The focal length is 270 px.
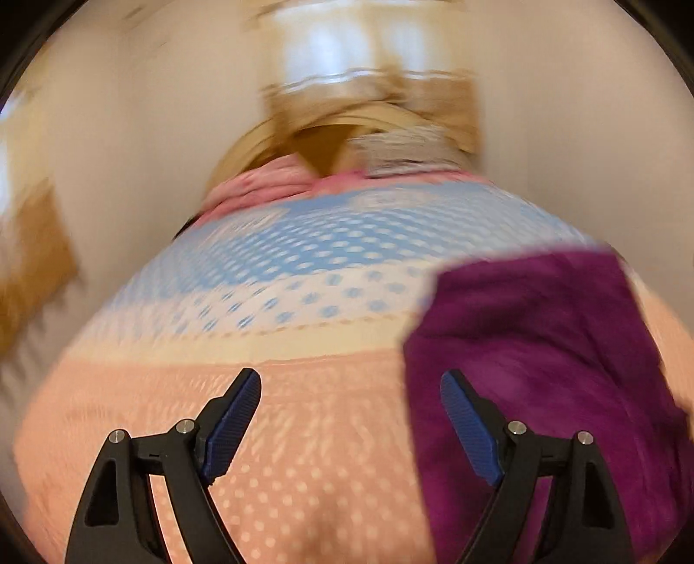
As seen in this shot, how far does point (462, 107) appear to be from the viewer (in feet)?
4.44

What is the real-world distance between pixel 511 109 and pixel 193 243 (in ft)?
7.04

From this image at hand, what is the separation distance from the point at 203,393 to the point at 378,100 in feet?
5.85

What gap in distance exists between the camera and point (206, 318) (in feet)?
1.58

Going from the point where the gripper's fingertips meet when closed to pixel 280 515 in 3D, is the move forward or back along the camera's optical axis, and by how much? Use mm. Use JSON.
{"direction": "forward", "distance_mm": 42}

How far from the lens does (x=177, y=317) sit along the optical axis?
19.83 inches

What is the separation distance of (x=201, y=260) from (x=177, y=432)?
828mm

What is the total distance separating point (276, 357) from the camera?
376 millimetres

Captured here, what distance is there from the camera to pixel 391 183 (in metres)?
1.23

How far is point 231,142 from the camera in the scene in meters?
1.53

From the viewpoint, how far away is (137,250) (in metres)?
1.58

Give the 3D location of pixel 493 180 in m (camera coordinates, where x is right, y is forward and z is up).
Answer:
(1.073, 1.626, 0.880)

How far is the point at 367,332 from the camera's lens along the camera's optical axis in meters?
0.39

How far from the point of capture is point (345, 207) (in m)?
0.95

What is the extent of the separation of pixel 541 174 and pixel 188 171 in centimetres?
270.9

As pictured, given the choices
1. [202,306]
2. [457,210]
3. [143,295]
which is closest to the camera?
[202,306]

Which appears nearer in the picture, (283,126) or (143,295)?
(143,295)

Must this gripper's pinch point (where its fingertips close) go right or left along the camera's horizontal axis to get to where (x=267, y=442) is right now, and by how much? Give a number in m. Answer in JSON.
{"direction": "left", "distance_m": 0.084}

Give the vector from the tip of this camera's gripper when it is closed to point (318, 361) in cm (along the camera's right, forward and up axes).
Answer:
(-4.0, 22.6, -4.9)

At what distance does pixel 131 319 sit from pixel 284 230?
550 millimetres

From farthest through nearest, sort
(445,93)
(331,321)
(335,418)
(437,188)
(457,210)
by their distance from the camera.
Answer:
(445,93) → (437,188) → (457,210) → (331,321) → (335,418)

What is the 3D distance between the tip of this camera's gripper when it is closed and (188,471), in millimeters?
91

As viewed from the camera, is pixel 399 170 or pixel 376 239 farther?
pixel 399 170

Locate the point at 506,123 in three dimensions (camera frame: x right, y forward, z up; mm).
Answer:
(1132, 1357, 1255)

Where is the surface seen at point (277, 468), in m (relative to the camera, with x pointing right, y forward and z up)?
(-0.068, 0.214, -0.162)

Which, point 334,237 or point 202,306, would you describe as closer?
point 202,306

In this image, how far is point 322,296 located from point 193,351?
254 mm
